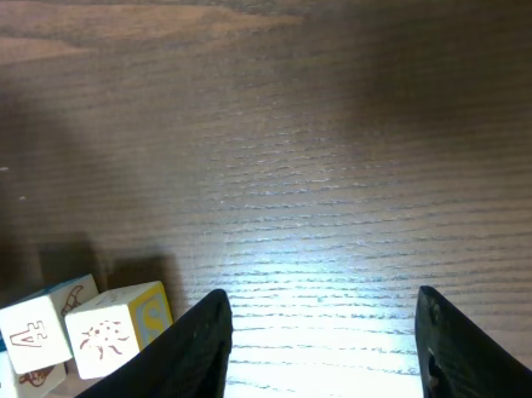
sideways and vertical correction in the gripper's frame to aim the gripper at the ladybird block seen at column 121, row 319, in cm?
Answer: left: 8.2 cm, then down: 5.2 cm
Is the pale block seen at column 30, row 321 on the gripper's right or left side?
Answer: left
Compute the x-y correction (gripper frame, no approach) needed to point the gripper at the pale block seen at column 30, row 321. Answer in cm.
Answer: left: 12.6 cm, then down: 5.7 cm
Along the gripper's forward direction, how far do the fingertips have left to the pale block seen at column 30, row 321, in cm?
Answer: 5.7 cm
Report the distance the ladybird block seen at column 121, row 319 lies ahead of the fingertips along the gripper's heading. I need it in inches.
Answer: 2.1 in
